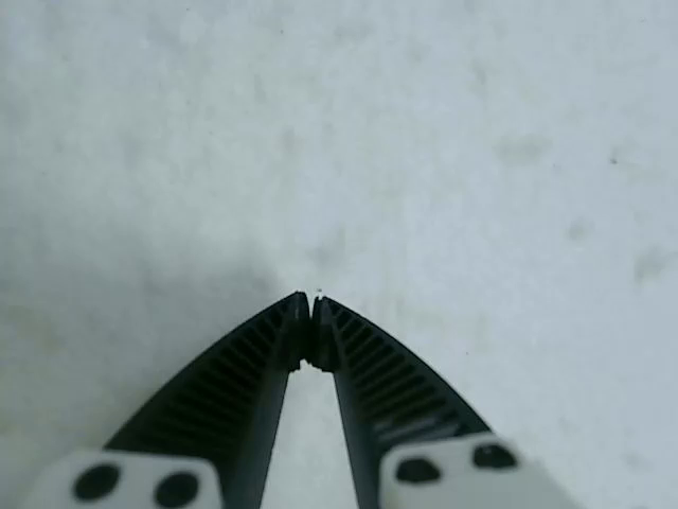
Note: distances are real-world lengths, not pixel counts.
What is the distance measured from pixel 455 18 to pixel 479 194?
0.223 feet

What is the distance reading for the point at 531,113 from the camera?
19.4 cm

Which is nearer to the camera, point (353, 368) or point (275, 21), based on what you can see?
point (353, 368)

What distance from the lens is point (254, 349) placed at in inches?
4.17

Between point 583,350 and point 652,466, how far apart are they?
6.8 centimetres

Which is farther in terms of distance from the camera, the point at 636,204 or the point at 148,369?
the point at 636,204

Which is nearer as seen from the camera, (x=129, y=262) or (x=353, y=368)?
(x=353, y=368)

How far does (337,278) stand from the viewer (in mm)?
166

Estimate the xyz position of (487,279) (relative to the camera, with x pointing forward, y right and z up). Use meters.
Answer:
(0.187, 0.053, -0.010)

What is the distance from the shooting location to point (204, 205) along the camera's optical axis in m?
0.15

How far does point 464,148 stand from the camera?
0.18 meters

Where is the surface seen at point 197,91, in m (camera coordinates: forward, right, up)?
(0.154, -0.050, 0.052)

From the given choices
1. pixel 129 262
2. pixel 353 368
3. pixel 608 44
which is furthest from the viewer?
pixel 608 44

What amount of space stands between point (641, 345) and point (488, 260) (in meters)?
0.09

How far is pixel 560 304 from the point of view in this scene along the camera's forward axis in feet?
0.65

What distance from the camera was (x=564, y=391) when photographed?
0.646 feet

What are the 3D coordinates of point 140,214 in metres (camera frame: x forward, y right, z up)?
(0.147, -0.065, 0.012)

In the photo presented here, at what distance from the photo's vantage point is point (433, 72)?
181 mm

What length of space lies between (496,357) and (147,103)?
155mm

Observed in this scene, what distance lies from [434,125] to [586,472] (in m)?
0.16

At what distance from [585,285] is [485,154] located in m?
0.07

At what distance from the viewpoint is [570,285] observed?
19.9 cm

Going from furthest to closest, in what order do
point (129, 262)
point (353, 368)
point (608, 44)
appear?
point (608, 44), point (129, 262), point (353, 368)
